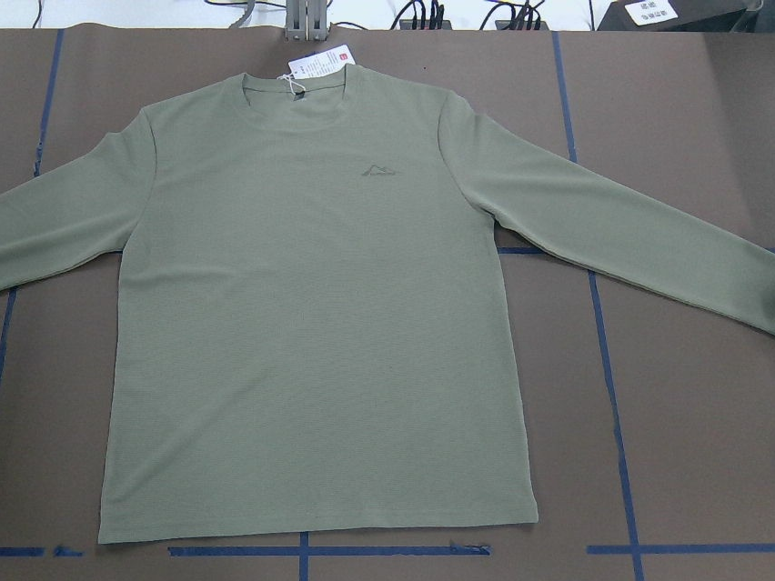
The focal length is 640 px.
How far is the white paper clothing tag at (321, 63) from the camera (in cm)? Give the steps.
Actual size ≈ 10.3 cm
Endpoints: (291, 73), (351, 53)
Size in the image = √((351 - 291)² + (73 - 53)²) = 63 px
Depth = focal length × actual size / size in the image = 640 × 10.3 / 63 = 104.6 cm
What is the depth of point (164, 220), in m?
0.91
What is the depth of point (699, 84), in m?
1.02
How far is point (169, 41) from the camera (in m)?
1.03
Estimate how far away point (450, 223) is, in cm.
91.4
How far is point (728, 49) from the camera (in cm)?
103.0
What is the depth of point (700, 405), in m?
0.83
